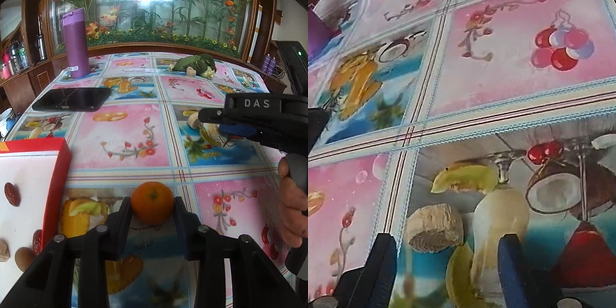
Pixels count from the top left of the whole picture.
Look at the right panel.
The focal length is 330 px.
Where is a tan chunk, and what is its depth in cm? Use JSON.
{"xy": [435, 226], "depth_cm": 13.8}
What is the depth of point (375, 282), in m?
0.09
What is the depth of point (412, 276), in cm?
15.1
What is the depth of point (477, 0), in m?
0.27
